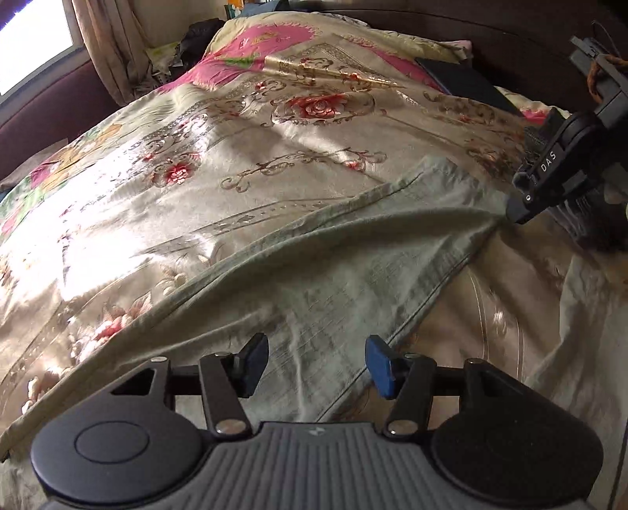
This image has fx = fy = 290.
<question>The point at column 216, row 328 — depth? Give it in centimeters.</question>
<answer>20.8 cm</answer>
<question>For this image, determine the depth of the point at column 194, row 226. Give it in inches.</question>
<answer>11.4 in</answer>
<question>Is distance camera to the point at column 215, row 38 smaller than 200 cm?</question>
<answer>Yes</answer>
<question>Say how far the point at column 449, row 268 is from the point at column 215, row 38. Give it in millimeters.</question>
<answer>1279 mm</answer>
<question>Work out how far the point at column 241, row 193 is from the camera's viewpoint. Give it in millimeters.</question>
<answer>323 mm</answer>
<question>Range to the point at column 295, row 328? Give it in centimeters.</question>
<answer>20.3 cm</answer>
